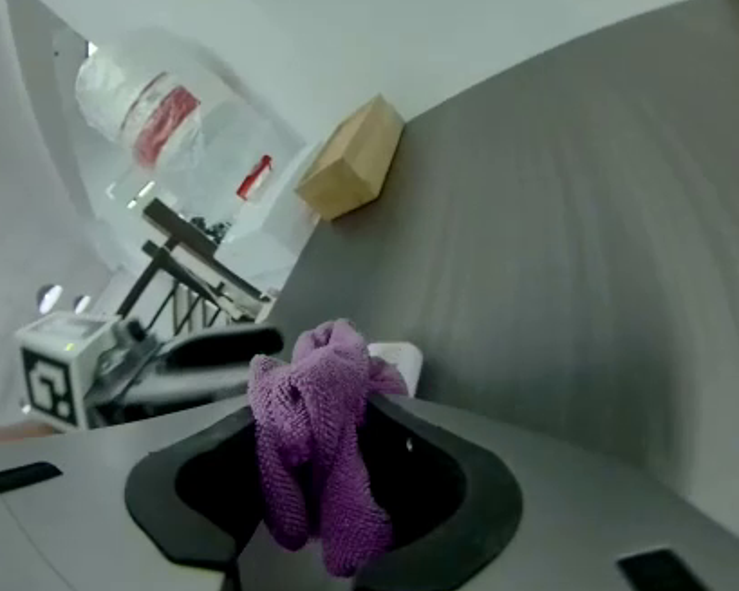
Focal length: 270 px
**Question:** Camera-to-point at (360, 371) range? A rough figure will do.
**Answer:** From where the picture was taken, the point at (360, 371) is about 0.11 metres away.

**Question:** Camera-to-point at (557, 356) range? A rough figure will do.
**Answer:** From where the picture was taken, the point at (557, 356) is about 0.14 metres away.

**Question:** Camera-to-point at (215, 172) range? A rough figure will do.
**Answer:** From where the picture was taken, the point at (215, 172) is about 0.44 metres away.

**Question:** Camera-to-point at (138, 152) range? A rough figure will do.
**Answer:** From where the picture was taken, the point at (138, 152) is about 0.37 metres away.

**Question:** Camera-to-point at (481, 369) range? A rough figure will do.
**Answer:** From where the picture was taken, the point at (481, 369) is about 0.17 metres away.

**Question:** Camera-to-point at (300, 396) range? A rough figure will do.
**Answer:** From where the picture was taken, the point at (300, 396) is about 0.09 metres away.

**Question:** Depth reading at the point at (374, 299)? A rough figure will do.
**Answer:** The camera is separated from the point at (374, 299) by 0.27 metres.

